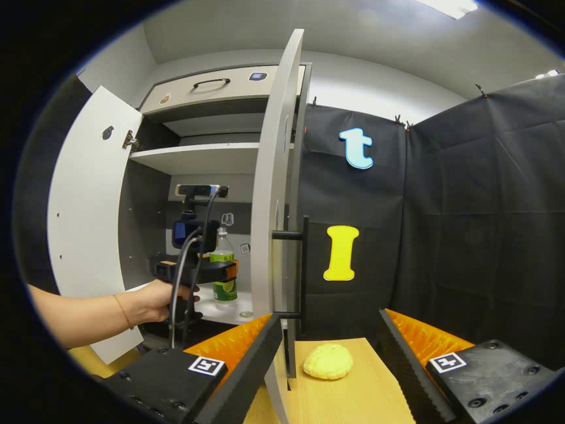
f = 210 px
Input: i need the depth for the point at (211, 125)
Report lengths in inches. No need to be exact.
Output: 25 inches
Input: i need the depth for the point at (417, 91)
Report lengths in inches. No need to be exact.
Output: 60 inches
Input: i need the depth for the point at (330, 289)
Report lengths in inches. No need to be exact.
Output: 38 inches
